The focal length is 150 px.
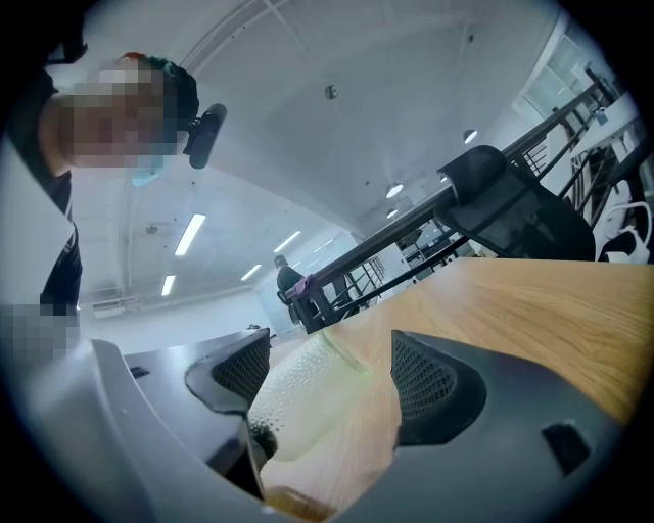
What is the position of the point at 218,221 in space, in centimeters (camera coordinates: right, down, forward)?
(-265.5, -89.1, 323.3)

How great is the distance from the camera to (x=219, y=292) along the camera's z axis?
544.1 cm

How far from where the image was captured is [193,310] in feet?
14.102

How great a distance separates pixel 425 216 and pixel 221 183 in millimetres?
3411

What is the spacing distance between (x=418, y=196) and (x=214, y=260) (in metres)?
7.699

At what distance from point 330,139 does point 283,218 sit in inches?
100.98

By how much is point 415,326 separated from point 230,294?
23.340ft

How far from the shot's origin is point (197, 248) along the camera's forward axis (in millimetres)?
3501

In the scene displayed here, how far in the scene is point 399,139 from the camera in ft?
10.725

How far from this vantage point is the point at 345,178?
12.858 feet

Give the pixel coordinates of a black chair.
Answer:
(511, 209)

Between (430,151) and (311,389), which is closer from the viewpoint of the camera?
(311,389)

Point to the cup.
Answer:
[307, 419]

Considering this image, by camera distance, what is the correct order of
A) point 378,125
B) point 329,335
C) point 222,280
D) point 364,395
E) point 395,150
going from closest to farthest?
point 364,395, point 329,335, point 378,125, point 395,150, point 222,280

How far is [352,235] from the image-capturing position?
5.416m

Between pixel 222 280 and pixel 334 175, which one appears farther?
pixel 222 280

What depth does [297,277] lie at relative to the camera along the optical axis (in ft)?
7.023

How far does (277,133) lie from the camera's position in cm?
212.4

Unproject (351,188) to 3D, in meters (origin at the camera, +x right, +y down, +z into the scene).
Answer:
(0.712, -2.101, 4.401)
